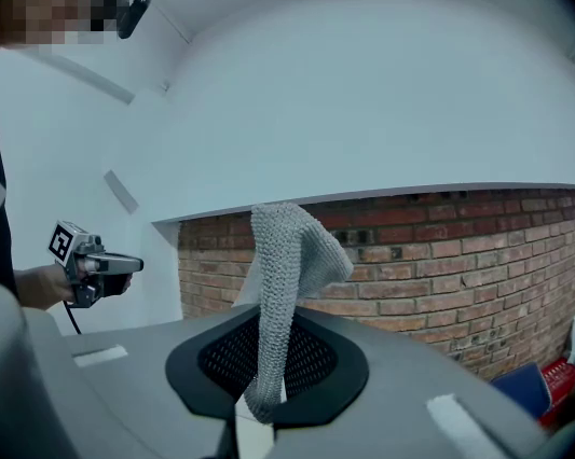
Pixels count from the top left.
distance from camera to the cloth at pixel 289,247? 3 inches
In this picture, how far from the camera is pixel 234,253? 25 inches
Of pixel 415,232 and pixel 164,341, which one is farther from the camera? Pixel 415,232
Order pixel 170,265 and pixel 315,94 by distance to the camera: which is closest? Pixel 315,94
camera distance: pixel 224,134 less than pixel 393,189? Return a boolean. False
